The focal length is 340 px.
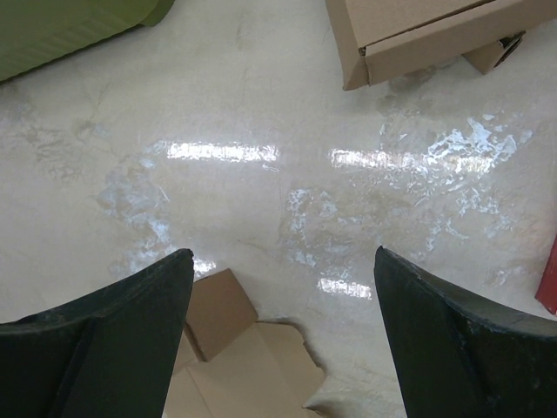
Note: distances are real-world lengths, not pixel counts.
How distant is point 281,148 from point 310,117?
0.040 m

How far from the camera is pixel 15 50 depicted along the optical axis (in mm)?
335

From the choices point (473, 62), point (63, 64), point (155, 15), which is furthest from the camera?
point (63, 64)

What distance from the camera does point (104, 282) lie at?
0.402 metres

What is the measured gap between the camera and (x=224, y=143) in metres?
0.347

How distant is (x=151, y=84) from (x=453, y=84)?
29.8 centimetres

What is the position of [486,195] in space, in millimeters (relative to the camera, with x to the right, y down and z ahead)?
(169, -16, 287)

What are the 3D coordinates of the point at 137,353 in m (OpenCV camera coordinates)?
(-0.041, 0.038, 0.093)

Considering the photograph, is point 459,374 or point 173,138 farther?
point 173,138

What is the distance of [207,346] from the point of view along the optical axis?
0.266m

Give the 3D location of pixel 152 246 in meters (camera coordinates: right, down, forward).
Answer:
(-0.147, 0.036, 0.380)

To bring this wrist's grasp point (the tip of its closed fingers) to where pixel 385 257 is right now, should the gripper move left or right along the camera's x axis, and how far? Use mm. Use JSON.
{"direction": "right", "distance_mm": 40}

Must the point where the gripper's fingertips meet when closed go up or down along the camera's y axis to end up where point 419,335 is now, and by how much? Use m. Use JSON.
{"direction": "down", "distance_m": 0.017}

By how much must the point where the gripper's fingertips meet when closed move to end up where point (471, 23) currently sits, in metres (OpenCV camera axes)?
(0.101, -0.120, 0.031)

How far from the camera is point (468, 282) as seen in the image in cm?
29.5

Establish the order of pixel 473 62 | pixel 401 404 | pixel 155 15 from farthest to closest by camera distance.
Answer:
pixel 155 15
pixel 401 404
pixel 473 62

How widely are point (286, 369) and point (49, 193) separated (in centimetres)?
35.0

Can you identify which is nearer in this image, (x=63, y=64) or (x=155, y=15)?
(x=155, y=15)

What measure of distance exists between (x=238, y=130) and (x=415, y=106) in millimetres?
167

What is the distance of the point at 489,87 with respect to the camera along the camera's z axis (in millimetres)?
280

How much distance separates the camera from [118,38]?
37.2 centimetres

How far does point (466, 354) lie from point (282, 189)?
270 mm

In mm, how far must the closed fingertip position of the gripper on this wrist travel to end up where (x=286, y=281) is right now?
197

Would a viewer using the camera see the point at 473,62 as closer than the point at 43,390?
No

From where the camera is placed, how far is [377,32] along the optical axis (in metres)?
0.185

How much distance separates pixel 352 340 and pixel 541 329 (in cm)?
28.4

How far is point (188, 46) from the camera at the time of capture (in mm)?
350
